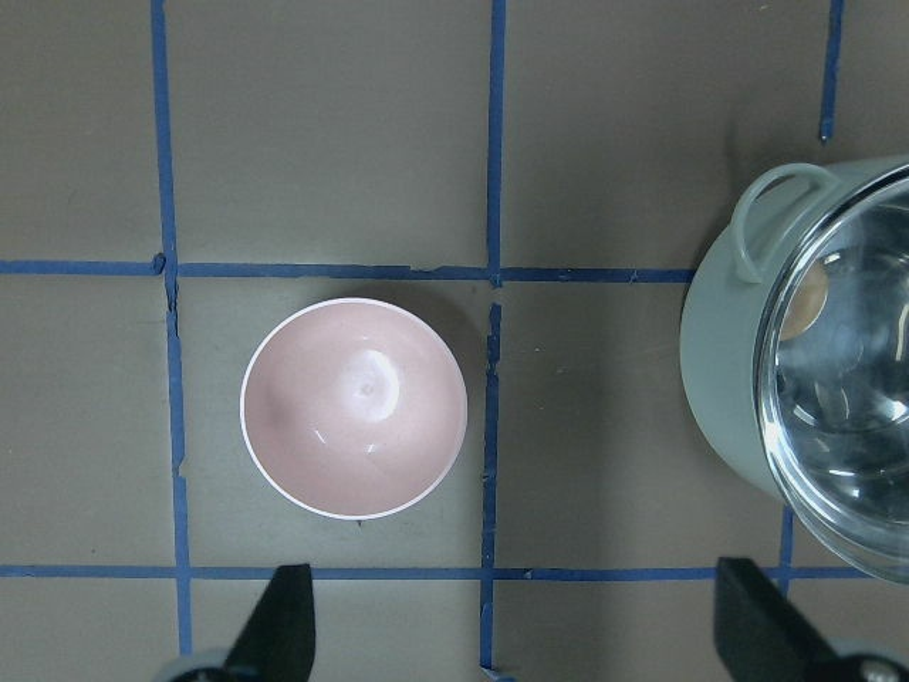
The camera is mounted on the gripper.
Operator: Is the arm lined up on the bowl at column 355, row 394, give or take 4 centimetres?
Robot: No
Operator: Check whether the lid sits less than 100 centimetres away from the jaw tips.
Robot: Yes
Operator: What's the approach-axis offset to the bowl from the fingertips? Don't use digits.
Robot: Thirty-three centimetres
